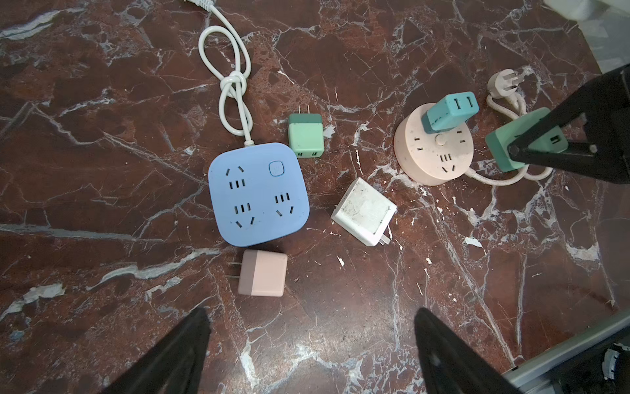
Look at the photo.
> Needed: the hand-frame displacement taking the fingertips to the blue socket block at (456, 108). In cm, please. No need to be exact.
right 16, up 6, forward 20
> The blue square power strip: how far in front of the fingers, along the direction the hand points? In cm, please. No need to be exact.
15
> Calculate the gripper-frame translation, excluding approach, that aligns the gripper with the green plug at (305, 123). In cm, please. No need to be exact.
left 1, up 4
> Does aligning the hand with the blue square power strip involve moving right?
No.
